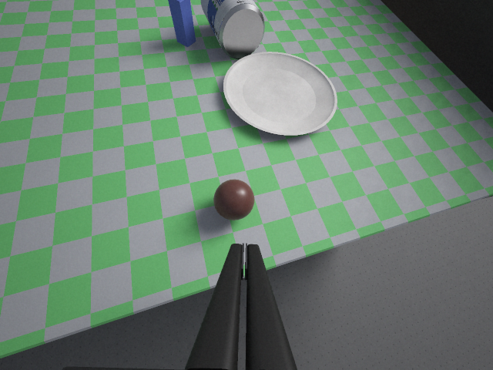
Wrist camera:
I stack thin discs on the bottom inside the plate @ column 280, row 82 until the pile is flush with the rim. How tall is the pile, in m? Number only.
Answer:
0.009
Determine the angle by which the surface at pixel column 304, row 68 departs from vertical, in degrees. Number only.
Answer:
69
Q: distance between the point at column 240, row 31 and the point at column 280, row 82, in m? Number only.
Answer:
0.092
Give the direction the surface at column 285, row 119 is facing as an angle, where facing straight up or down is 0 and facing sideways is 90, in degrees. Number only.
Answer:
2
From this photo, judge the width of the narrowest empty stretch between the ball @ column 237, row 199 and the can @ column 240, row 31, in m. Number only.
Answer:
0.226
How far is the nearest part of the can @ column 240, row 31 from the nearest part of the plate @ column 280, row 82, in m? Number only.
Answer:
0.006
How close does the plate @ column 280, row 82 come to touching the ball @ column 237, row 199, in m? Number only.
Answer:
0.086
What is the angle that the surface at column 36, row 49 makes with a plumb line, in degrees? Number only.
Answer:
90
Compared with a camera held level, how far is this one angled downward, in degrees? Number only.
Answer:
66
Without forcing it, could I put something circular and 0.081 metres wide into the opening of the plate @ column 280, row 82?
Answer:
Yes.
